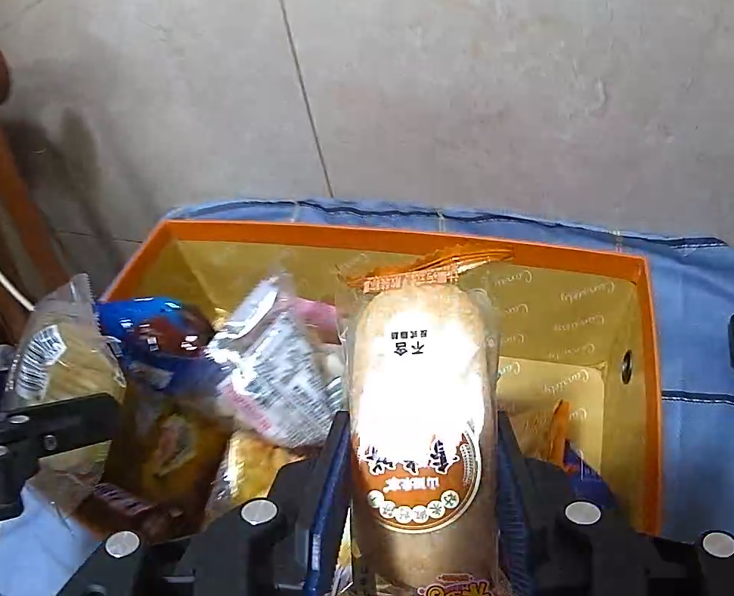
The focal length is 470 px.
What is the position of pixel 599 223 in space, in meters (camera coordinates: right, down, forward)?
(0.189, -0.062, 0.345)

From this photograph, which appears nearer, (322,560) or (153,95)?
(322,560)

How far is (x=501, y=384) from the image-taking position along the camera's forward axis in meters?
0.317

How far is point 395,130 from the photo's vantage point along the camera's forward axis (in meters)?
0.357

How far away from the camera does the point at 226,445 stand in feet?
0.843

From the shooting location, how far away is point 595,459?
26.2 cm

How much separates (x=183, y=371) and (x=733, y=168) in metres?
0.389

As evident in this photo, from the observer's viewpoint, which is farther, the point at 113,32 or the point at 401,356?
the point at 113,32

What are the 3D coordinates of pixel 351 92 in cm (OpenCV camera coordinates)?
(-1.5, -16.2, 34.4)

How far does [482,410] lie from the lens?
10.1 centimetres

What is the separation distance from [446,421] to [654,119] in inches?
11.16

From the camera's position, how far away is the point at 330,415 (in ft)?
0.743

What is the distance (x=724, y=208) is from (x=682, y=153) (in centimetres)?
6.2

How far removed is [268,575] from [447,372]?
0.060m

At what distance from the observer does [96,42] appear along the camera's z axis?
15.09 inches

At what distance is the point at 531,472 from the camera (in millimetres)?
86

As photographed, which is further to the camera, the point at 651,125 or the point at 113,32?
the point at 113,32
